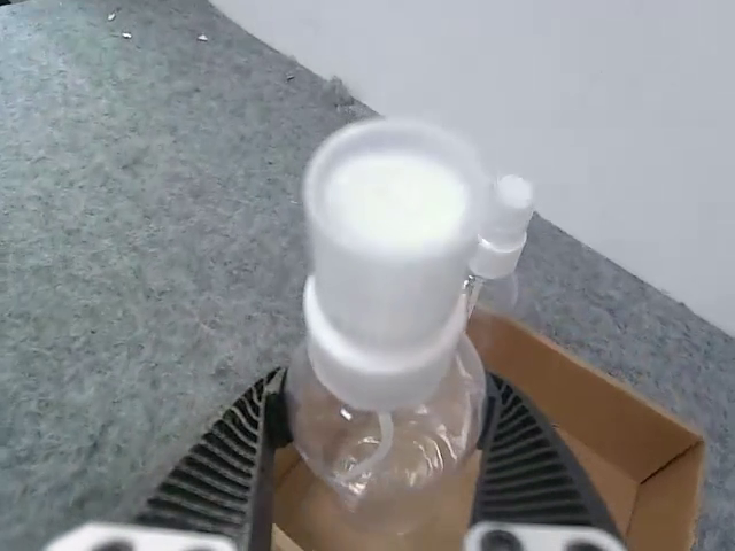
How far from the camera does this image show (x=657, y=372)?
0.352 m

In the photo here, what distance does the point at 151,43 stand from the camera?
1.876 feet

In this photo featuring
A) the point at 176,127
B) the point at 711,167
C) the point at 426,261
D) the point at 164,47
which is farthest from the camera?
the point at 164,47

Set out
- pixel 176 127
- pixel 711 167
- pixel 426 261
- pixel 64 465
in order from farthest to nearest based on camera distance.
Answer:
pixel 176 127 > pixel 711 167 > pixel 64 465 > pixel 426 261

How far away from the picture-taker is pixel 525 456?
94 millimetres

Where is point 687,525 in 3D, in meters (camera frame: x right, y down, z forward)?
(0.130, 0.105, 0.218)

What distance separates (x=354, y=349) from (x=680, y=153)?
0.379m

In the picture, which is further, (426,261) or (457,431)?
(457,431)

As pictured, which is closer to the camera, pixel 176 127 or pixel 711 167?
pixel 711 167

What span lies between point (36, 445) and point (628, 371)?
0.346 metres

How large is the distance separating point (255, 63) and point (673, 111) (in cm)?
42.2

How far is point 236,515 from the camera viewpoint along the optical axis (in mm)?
81

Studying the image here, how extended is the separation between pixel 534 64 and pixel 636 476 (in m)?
0.320

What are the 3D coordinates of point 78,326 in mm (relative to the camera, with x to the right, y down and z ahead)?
(-175, 30, 304)

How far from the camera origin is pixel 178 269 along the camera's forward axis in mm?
352

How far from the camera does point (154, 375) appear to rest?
291 mm

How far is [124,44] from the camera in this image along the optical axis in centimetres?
56.2

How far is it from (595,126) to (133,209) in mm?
362

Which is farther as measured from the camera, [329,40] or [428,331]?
[329,40]

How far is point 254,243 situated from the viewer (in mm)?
382

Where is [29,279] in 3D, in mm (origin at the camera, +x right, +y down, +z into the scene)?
(-220, 2, 326)

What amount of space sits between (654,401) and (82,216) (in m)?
0.410

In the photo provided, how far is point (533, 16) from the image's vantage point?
0.419 m
